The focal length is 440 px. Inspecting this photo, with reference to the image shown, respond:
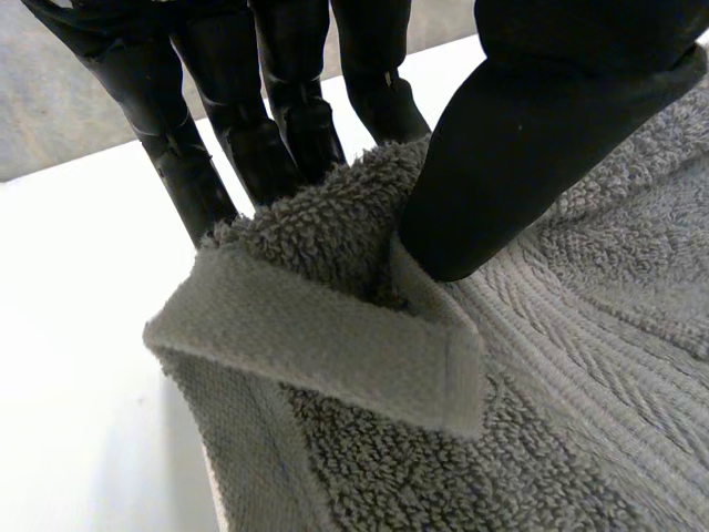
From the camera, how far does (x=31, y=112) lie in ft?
1.572

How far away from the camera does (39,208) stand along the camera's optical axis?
0.396m

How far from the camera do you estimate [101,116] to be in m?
0.503

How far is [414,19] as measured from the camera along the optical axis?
0.564m

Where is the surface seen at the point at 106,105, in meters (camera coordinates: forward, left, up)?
(0.500, 0.288, 0.190)

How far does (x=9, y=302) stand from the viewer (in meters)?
0.266

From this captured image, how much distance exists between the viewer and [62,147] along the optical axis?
50.5cm

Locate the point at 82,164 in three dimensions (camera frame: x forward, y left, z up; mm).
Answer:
(487, 308, 119)

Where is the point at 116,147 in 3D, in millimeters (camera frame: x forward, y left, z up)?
(510, 282, 144)

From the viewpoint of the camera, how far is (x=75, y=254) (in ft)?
0.995

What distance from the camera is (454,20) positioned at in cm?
58.2

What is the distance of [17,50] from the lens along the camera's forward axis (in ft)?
1.474
